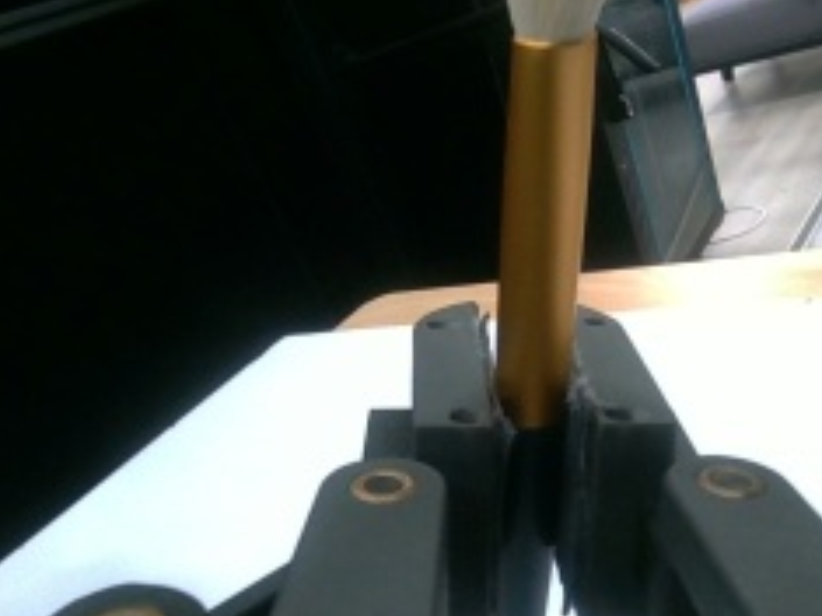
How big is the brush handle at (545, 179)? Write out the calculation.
Actual size ≈ 4.3 cm
Opposite edges: (531, 425), (554, 44)
Size in the image = √((554 - 531)² + (425 - 44)²) = 382 px
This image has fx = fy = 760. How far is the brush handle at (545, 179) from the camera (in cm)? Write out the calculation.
Depth = focal length · actual size / size in the image = 760 · 4.3 / 382 = 8.6 cm
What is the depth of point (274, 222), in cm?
140.5
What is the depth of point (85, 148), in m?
1.139
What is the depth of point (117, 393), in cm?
118.6
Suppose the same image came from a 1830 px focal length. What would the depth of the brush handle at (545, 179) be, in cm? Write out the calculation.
Depth = focal length · actual size / size in the image = 1830 · 4.3 / 382 = 20.6 cm
